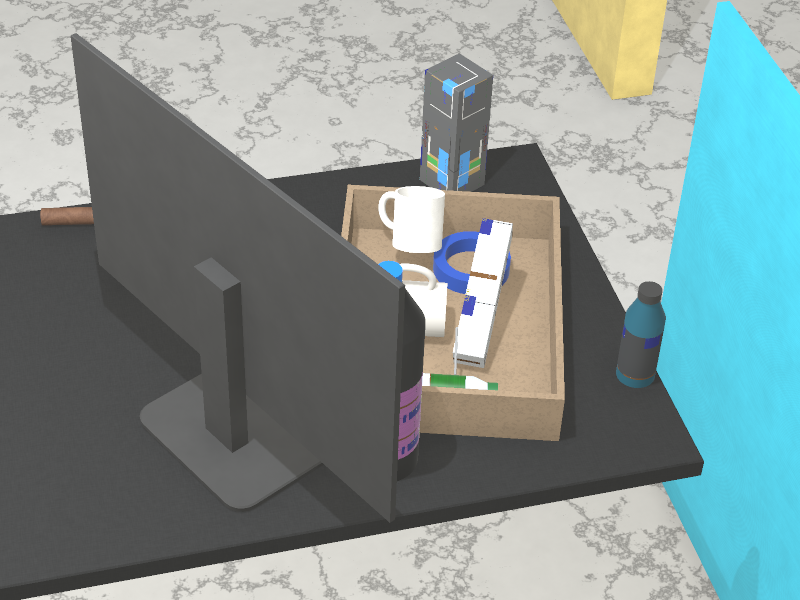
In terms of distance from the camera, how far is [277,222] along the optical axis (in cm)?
173.0

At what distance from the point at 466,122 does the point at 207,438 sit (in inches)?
24.20

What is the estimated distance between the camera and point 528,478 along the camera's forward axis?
2021 millimetres

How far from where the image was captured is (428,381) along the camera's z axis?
207.6cm

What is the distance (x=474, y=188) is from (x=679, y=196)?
129.0cm

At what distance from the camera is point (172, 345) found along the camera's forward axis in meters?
2.175

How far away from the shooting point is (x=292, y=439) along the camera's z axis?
204.4 centimetres

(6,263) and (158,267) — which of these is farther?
(6,263)

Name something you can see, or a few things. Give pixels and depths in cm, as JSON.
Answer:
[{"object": "monitor", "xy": [243, 303], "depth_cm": 187.7}, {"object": "bottle", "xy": [641, 337], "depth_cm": 208.2}]

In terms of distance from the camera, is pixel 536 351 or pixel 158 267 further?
pixel 536 351

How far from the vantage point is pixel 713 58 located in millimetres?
2496

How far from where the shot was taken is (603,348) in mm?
2196

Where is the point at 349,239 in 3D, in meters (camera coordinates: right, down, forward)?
(-0.070, -0.084, 2.277)

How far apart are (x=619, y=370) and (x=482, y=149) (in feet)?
1.425

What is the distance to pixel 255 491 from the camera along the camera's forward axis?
1.979m

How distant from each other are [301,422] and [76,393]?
1.200ft

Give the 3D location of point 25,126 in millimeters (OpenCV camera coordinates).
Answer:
(-855, -396, 3737)

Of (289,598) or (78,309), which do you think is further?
(289,598)
